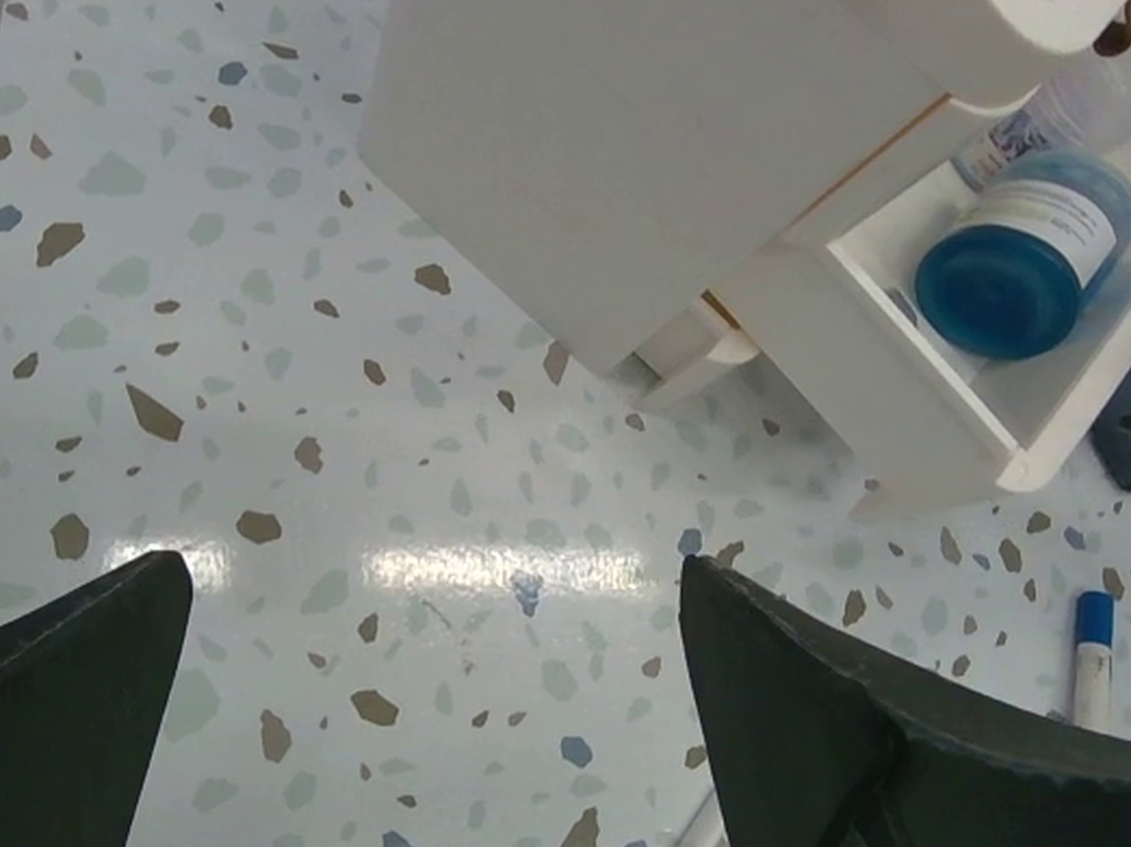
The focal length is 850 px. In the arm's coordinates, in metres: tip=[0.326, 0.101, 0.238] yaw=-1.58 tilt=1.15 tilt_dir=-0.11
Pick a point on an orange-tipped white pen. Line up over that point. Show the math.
Orange-tipped white pen: pixel (703, 835)
Spot straight below the gripper: (330, 641)
Error right in the picture ≈ 0.169 m
Error up in the picture ≈ -0.082 m
Picture right, in the arm's axes = (cos(yaw), sin(yaw)) = (cos(-1.58), sin(-1.58)) = (-0.009, -1.000)
Picture up, in the arm's axes = (-sin(yaw), cos(yaw)) = (1.000, -0.009)
Move = error right * picture right + error up * picture up = 0.169 * (-0.009, -1.000) + (-0.082) * (1.000, -0.009) = (-0.084, -0.168) m
Goal = tip + move = (0.326, 0.101) + (-0.084, -0.168) = (0.242, -0.067) m
Length of the move = sqrt((-0.084)^2 + (-0.168)^2) = 0.188 m
Lined up to begin with (within 0.02 m)? 0.188 >= 0.02, so no
